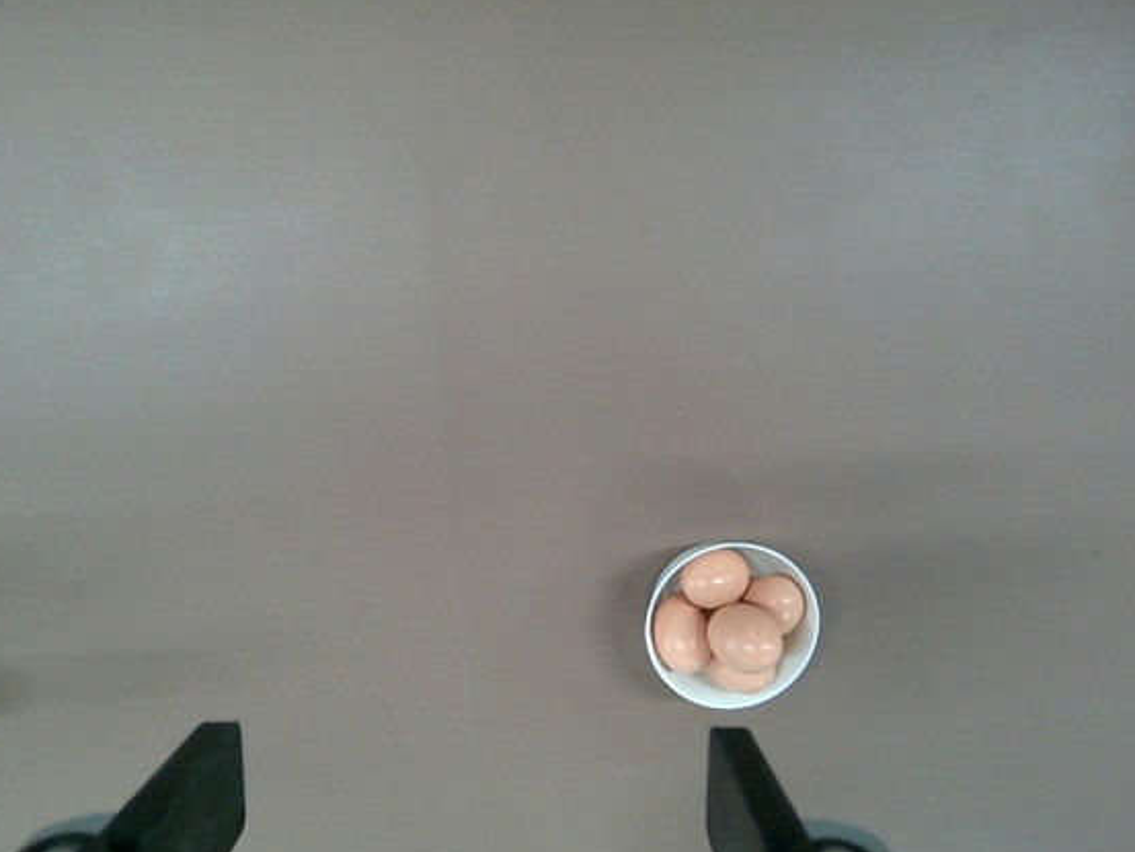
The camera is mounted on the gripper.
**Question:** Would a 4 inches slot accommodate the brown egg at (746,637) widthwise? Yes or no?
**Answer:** Yes.

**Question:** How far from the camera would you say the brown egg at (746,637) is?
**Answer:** 20.2 inches.

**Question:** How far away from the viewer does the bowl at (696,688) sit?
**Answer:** 21.6 inches.

